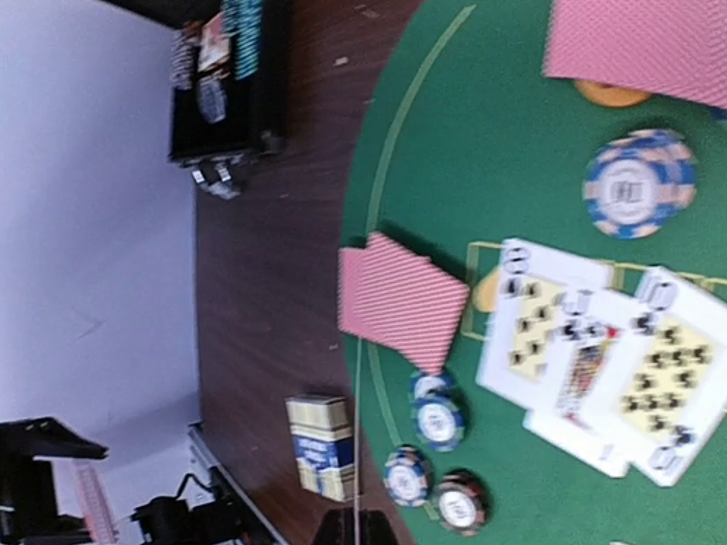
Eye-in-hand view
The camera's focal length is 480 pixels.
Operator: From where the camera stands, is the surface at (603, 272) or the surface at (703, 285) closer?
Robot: surface at (703, 285)
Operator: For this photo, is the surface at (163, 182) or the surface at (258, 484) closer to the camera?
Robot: surface at (258, 484)
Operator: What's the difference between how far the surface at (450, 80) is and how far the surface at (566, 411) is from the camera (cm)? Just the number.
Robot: 4.7
